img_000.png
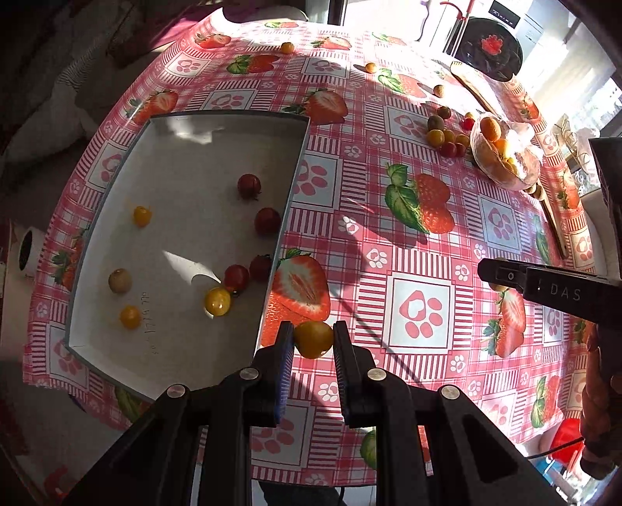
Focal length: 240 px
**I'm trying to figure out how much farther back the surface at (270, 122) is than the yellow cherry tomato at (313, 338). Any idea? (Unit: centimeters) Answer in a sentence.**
I'd say 12.4 centimetres.

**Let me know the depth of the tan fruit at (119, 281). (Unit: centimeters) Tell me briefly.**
Around 17.5 centimetres.

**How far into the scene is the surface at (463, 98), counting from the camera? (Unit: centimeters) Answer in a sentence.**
The surface at (463, 98) sits about 32.9 centimetres away.

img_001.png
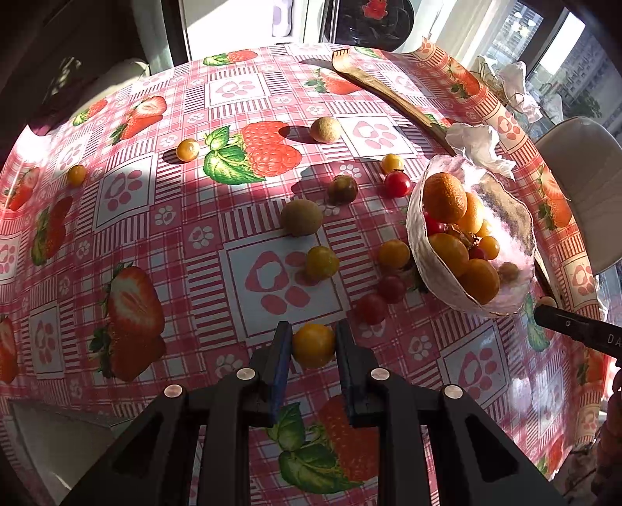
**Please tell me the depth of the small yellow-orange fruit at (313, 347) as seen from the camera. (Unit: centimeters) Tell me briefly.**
Roughly 10.7 centimetres.

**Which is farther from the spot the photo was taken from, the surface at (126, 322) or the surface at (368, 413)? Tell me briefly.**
The surface at (126, 322), I'd say.

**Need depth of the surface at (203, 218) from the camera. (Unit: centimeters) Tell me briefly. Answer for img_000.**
Looks like 21.9 centimetres.

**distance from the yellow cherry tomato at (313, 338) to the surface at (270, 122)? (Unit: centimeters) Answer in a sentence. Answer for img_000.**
I'd say 22.7 centimetres.

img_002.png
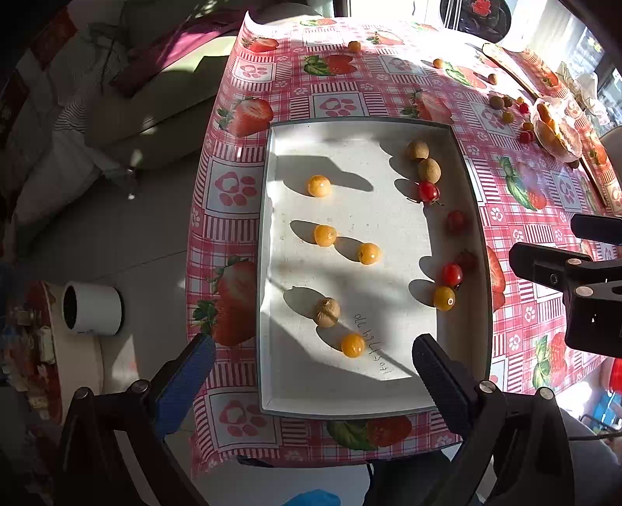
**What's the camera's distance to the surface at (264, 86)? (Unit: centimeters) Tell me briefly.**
About 31.4 centimetres.

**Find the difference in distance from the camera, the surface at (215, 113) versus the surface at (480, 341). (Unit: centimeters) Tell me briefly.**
Roughly 7.1 centimetres.

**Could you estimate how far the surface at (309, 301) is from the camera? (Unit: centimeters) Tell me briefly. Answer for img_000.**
20.6 centimetres, roughly.

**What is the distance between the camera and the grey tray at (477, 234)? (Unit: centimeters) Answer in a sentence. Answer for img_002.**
The depth is 19.5 centimetres.

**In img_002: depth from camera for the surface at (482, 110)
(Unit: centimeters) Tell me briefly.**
Maybe 26.8 centimetres.

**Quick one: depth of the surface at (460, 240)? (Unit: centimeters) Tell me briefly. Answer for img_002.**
21.9 centimetres or so.

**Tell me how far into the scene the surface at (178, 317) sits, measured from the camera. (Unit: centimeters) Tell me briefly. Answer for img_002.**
82.0 centimetres or so.

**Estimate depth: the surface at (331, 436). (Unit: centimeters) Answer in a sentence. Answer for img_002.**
The surface at (331, 436) sits about 18.9 centimetres away.

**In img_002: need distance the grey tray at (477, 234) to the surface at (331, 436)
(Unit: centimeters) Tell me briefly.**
Looks like 24.7 centimetres.

